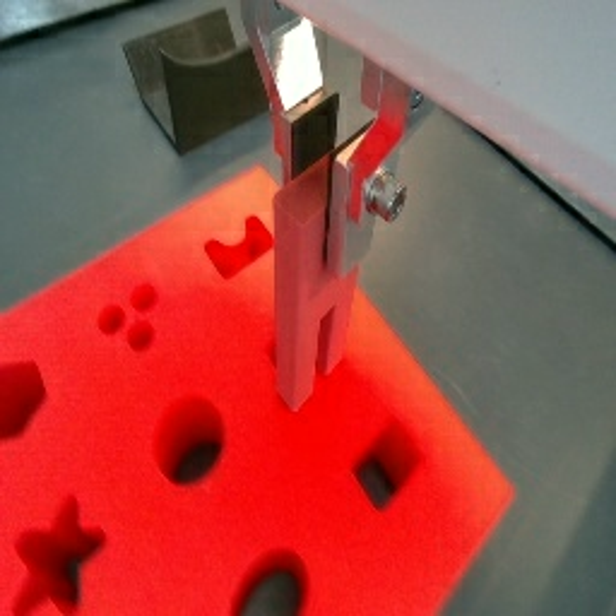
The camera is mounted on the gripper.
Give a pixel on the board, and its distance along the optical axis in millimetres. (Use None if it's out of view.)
(145,386), 202mm
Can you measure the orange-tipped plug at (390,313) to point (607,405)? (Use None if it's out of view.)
None
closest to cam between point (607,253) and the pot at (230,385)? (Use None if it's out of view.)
None
